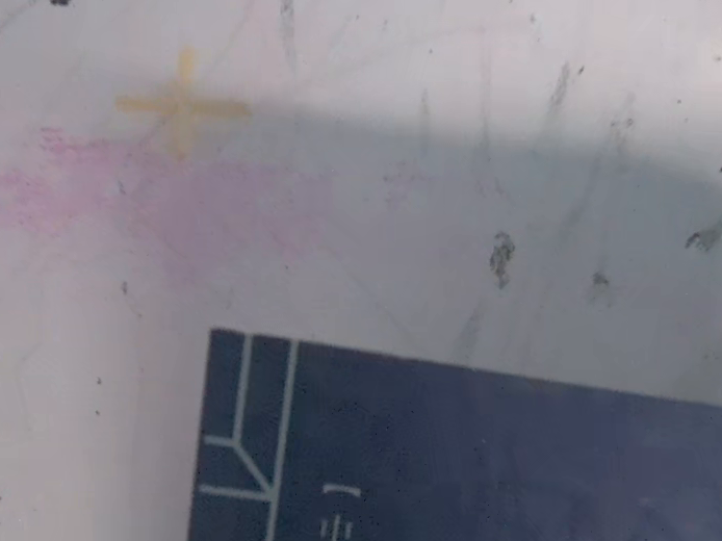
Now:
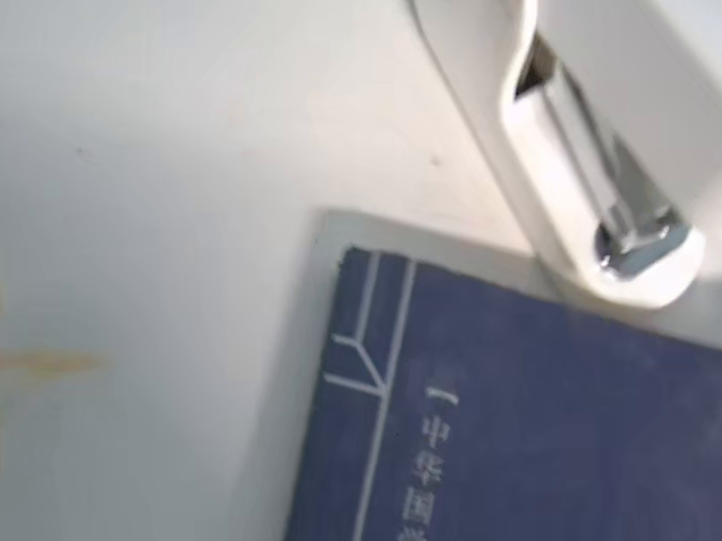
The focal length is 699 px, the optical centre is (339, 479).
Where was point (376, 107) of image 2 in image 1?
out of view
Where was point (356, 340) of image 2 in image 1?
moved
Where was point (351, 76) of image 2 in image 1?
out of view
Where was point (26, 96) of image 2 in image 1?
out of view
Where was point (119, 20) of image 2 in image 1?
out of view
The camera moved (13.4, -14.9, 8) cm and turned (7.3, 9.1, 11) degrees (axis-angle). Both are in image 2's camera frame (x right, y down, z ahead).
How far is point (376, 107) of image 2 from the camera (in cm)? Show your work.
In image 1: out of view, so can't triangulate
Estimated depth: about 10.9 cm
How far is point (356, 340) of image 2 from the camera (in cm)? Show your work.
In image 1: it moved, so can't triangulate
Estimated depth: about 10.0 cm
